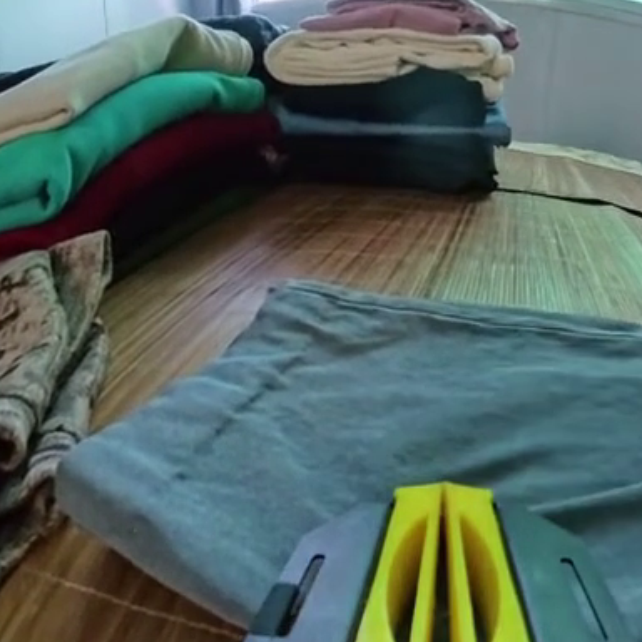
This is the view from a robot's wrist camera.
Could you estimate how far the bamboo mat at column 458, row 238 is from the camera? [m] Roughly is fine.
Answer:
0.45 m.
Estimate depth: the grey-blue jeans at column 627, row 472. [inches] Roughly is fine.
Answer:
6 in.
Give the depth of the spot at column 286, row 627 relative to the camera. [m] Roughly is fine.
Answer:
0.07 m.
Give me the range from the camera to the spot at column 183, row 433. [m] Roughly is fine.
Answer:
0.19 m.
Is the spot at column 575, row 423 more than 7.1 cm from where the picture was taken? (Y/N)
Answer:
Y.
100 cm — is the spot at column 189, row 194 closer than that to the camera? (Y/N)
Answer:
Y.
